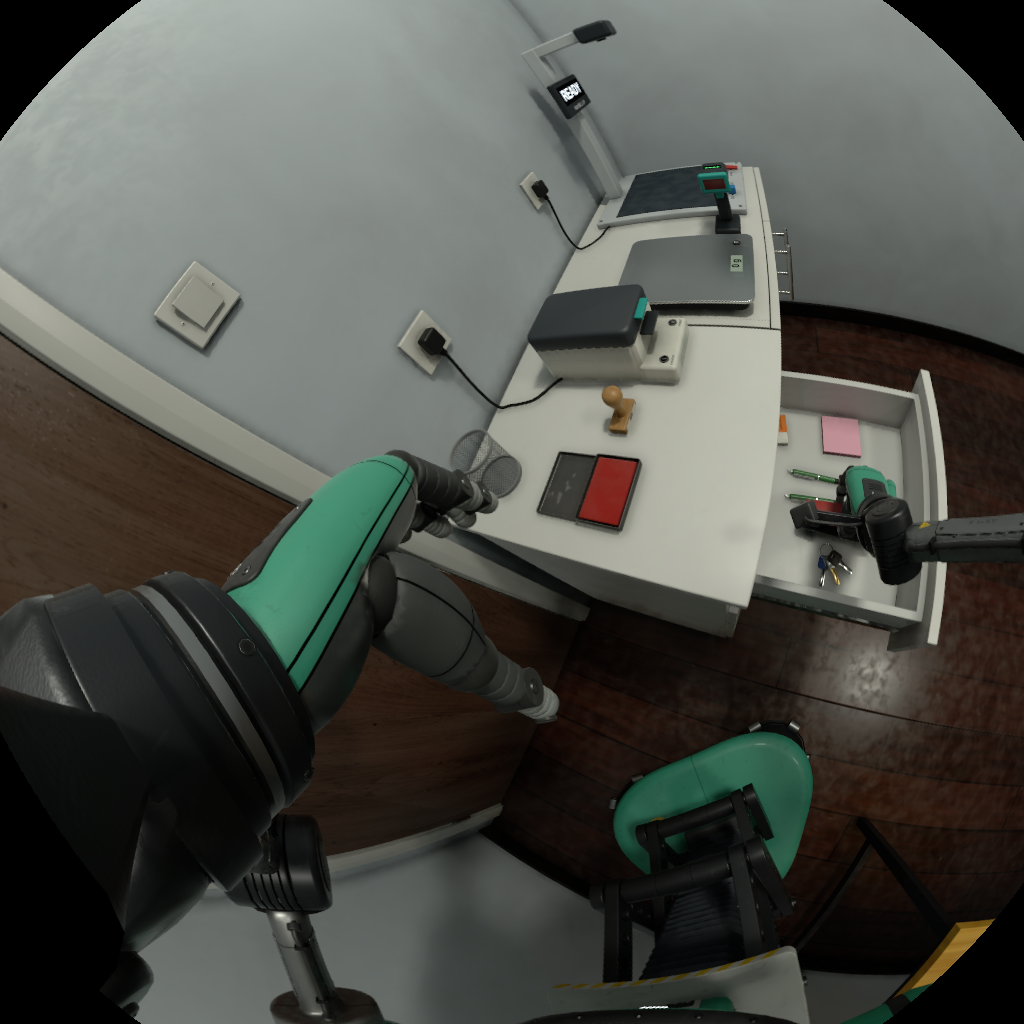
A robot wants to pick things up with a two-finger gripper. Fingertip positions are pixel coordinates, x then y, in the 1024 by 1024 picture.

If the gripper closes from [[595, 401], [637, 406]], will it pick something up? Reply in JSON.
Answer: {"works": true}

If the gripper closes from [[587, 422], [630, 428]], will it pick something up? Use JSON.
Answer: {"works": false, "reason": "misses"}

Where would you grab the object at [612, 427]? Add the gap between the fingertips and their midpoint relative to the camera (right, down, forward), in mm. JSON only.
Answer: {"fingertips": [[593, 406], [639, 399]], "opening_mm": 73, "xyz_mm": [157, -164, 542]}

